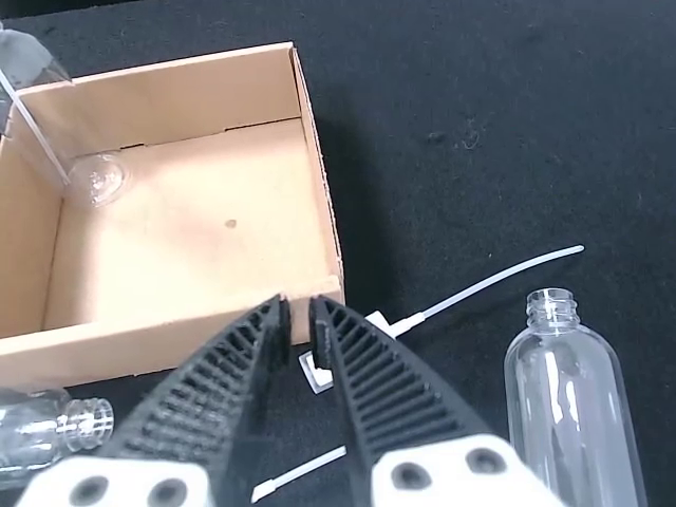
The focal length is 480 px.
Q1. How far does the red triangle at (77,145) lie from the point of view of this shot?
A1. I don't see a red triangle.

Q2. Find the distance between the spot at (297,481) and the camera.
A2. 19.9cm, roughly.

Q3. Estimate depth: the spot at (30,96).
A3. Somewhere near 24.8cm.

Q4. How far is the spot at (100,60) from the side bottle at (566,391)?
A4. About 35.6cm apart.

